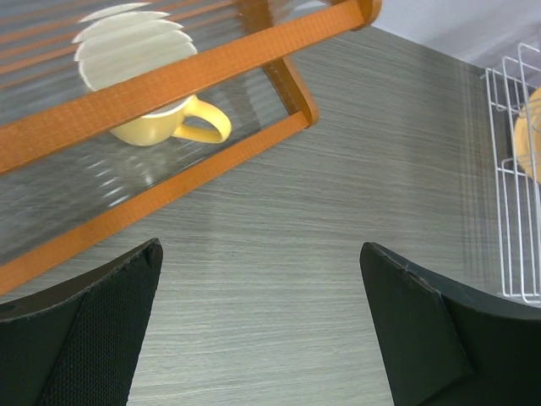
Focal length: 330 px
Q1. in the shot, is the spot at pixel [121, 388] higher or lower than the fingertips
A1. In the shot, the spot at pixel [121, 388] appears lower than the fingertips.

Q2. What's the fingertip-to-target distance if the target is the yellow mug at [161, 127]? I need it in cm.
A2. 15.9 centimetres from the fingertips.

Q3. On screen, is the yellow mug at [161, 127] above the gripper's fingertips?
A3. Yes.

